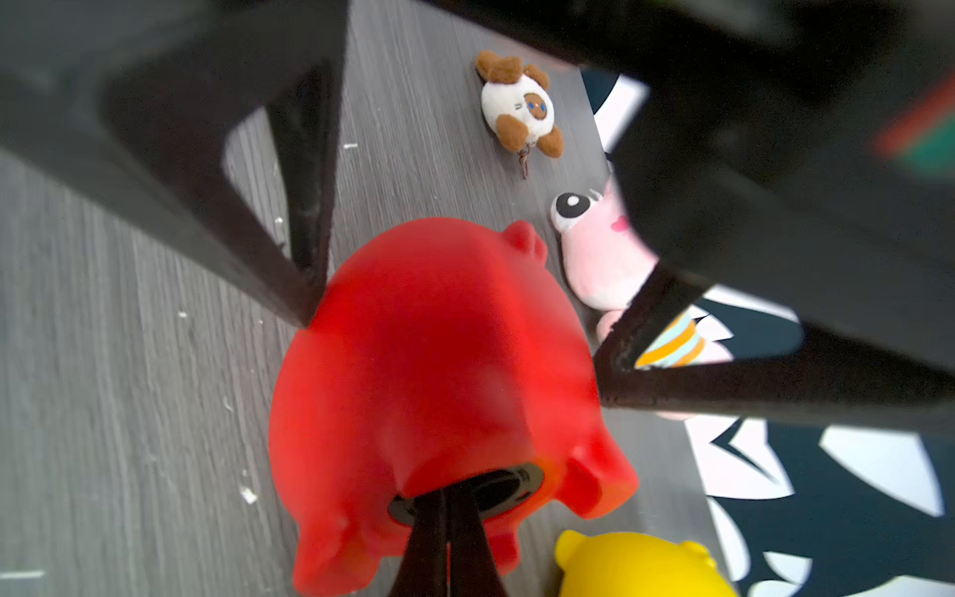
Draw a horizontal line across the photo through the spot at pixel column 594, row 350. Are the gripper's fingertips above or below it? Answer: In the photo, the gripper's fingertips are below the spot at pixel column 594, row 350.
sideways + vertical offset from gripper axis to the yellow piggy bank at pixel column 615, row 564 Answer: Move the gripper 8.7 centimeters to the right and 12.4 centimeters down.
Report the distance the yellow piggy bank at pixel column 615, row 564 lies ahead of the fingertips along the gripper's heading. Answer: About 4.7 centimeters.
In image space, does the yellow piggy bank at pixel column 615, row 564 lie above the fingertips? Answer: No.
